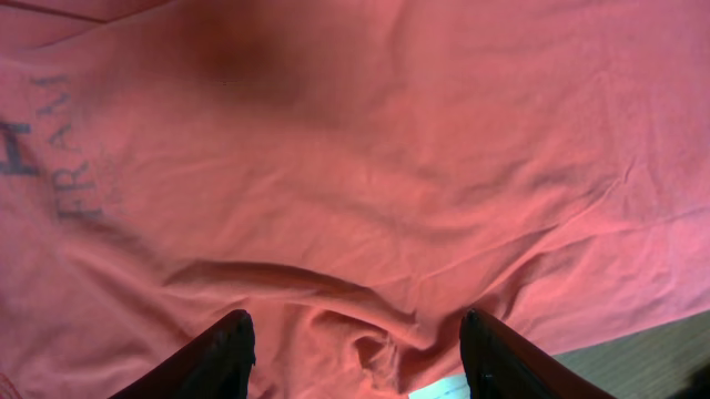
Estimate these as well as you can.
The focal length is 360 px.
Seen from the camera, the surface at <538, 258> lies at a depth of 10.9 inches.
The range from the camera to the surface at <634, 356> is 11.8 inches.
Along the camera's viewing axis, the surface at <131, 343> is 9.2 inches out.
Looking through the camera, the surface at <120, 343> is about 9.2 inches away.
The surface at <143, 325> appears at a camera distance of 9.2 inches.
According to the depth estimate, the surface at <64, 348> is 9.1 inches from the camera.
